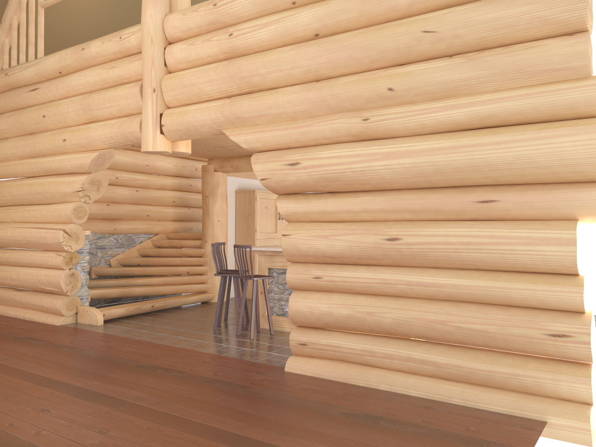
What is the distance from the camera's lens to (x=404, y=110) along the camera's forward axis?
5.03 m

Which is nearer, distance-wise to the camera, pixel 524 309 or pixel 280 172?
pixel 524 309

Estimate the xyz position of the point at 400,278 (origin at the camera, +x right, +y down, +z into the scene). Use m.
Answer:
(0.99, 0.53, 4.98)

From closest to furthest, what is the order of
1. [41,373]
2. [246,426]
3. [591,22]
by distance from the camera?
[246,426], [591,22], [41,373]

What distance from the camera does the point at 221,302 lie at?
8.15m

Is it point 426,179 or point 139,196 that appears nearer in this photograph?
point 426,179

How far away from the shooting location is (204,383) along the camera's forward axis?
16.9 feet

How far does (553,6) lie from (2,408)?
18.8 feet

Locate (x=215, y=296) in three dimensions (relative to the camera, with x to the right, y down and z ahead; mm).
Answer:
(-1739, 1542, 10896)

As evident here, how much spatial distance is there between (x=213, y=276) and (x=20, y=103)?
485 cm

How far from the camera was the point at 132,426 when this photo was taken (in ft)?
13.3

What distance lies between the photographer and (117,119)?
760 centimetres

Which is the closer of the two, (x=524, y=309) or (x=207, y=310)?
(x=524, y=309)

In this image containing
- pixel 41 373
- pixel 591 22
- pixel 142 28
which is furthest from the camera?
pixel 142 28

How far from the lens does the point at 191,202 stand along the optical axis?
12.2 meters

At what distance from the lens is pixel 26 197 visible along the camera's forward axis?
29.5 feet

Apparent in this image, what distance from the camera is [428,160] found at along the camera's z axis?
4774mm

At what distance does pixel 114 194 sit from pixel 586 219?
8.69 metres

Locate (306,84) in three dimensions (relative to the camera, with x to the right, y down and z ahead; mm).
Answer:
(93, -1537, 5714)

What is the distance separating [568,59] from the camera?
419cm

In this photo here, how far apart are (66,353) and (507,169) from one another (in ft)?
17.9

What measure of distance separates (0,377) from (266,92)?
4.20 m

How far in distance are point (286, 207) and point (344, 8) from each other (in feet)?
7.26
